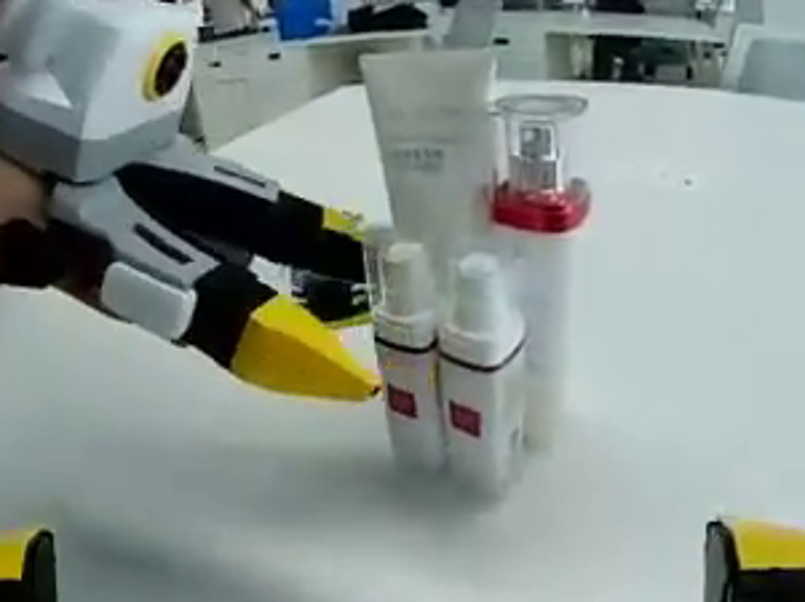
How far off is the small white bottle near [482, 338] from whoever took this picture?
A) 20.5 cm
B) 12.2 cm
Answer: A
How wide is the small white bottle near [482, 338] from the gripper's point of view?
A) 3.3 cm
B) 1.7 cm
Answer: A
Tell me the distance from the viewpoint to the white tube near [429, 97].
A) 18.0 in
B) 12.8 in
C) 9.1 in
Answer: C
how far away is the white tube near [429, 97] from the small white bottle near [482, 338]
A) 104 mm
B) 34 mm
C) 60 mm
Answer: A
